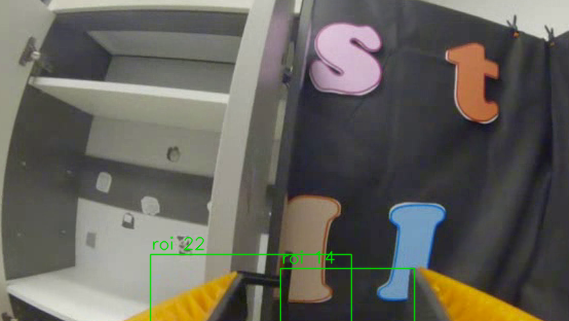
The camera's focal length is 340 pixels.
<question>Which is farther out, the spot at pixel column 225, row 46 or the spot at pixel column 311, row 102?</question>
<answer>The spot at pixel column 311, row 102</answer>
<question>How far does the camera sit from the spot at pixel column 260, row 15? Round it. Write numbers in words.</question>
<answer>Nineteen centimetres</answer>
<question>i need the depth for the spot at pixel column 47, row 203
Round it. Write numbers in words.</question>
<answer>Sixty centimetres</answer>
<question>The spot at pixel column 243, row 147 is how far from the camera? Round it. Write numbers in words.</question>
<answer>Eighteen centimetres</answer>
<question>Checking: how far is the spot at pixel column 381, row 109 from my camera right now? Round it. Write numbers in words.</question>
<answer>Seventy-eight centimetres</answer>
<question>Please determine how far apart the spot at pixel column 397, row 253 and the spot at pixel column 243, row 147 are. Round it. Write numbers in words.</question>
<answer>Seventy centimetres</answer>
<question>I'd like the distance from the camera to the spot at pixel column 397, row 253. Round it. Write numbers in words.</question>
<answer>Seventy-five centimetres</answer>
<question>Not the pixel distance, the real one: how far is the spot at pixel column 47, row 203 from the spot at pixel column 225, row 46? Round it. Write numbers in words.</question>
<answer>Fifty-five centimetres</answer>
